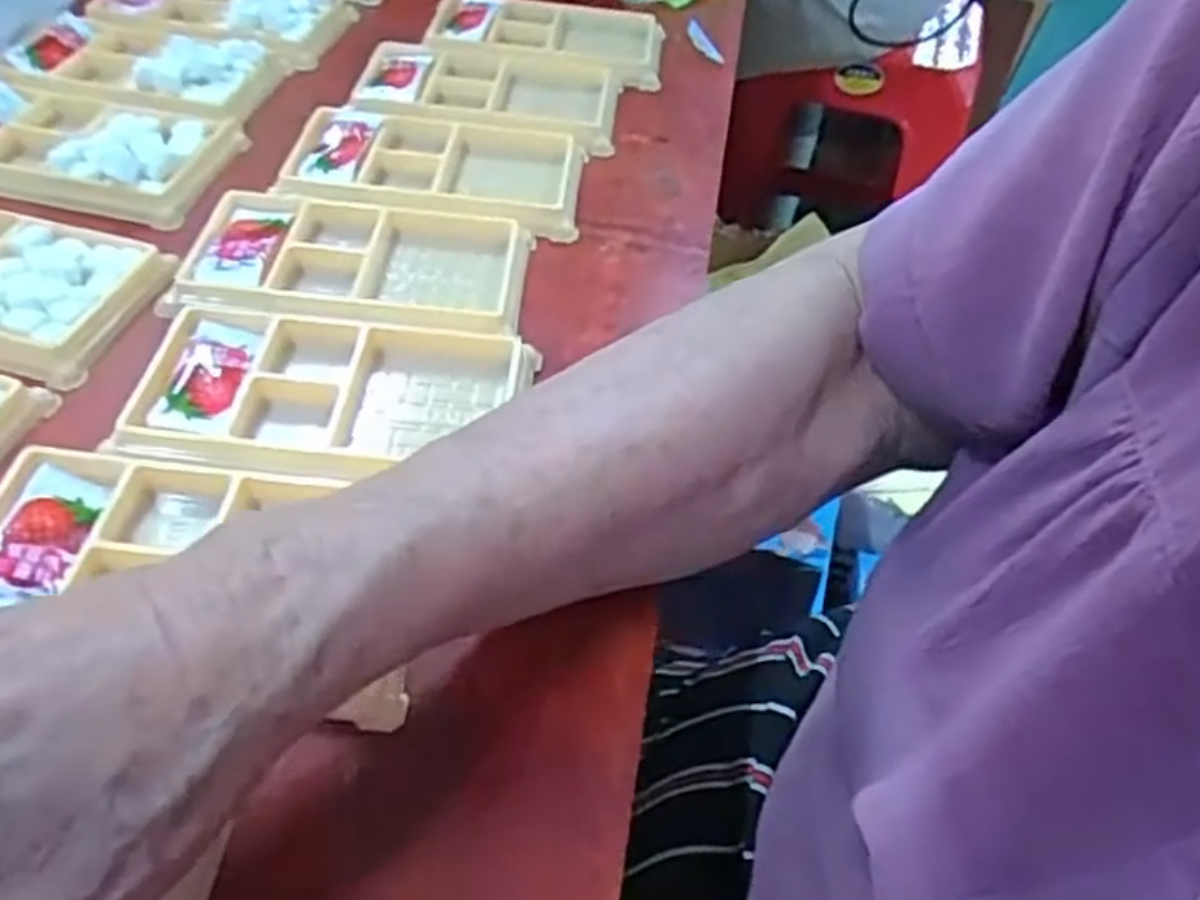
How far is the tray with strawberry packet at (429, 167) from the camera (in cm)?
45.5
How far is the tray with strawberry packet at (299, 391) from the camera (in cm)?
34.6
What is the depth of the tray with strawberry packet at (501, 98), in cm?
51.3
